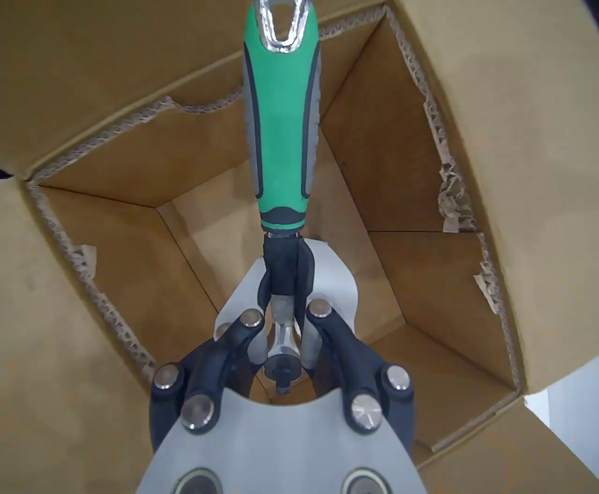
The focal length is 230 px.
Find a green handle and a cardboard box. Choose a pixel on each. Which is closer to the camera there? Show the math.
Green handle: pixel (281, 84), depth: about 7.0 cm
Cardboard box: pixel (473, 91), depth: about 12.6 cm
Depths: 7.0 < 12.6
Closer to the camera: green handle
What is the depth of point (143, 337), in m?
0.14
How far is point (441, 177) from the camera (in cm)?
14.8
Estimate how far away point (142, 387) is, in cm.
12.8
